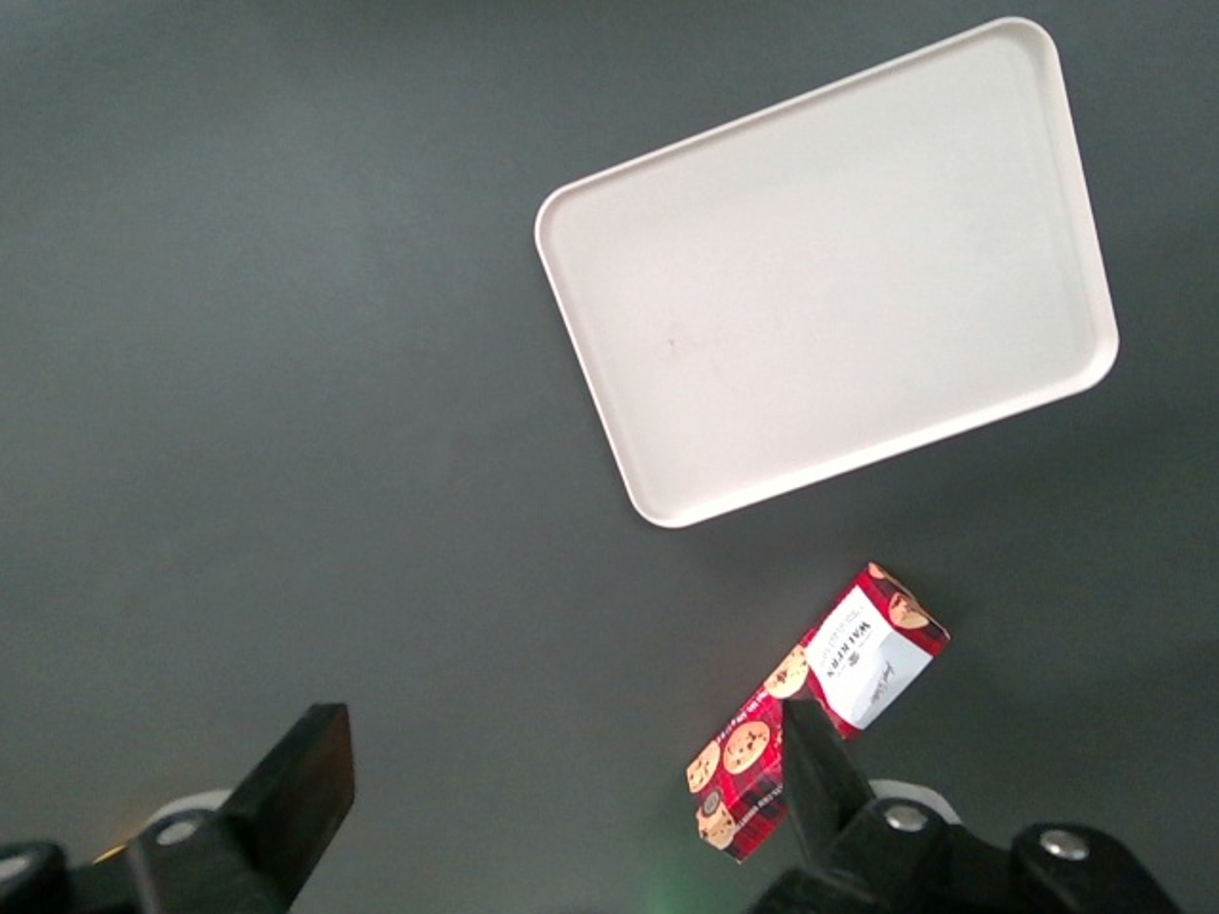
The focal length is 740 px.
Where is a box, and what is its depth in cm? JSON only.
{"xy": [879, 638], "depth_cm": 51.9}
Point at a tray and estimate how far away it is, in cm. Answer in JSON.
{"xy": [848, 277], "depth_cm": 53.9}
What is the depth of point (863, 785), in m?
0.114
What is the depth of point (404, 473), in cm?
57.5
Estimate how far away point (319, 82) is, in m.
0.518
